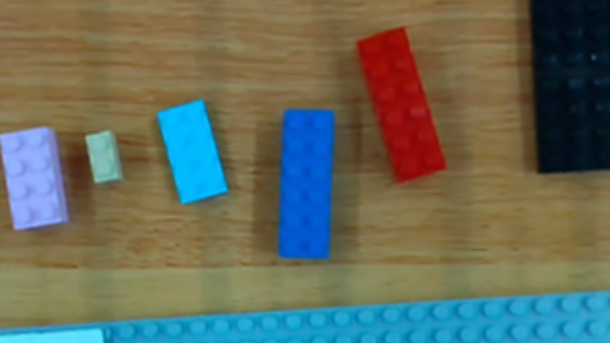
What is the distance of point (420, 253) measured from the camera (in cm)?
29.0

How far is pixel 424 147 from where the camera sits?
283mm

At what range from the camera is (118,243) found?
29.0 cm

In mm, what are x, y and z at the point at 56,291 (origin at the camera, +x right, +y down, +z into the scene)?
(-84, 41, 288)

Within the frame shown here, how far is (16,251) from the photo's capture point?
0.950ft

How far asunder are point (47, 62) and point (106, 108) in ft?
0.086

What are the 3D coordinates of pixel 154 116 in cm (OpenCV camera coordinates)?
(-5.1, -1.9, 29.4)

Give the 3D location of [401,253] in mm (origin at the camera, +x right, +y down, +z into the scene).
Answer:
(32, 27, 290)

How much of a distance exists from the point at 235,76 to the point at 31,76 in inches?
2.76

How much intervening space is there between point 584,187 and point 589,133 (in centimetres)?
1.8

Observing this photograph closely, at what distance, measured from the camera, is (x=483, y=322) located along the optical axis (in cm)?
28.6

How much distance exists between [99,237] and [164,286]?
28 millimetres

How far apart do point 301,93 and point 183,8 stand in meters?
0.049

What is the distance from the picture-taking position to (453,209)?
29.1cm

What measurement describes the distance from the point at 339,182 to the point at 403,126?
0.028 meters

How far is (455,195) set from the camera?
0.956ft

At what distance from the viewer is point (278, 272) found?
0.949 feet

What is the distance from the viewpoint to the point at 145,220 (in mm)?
291
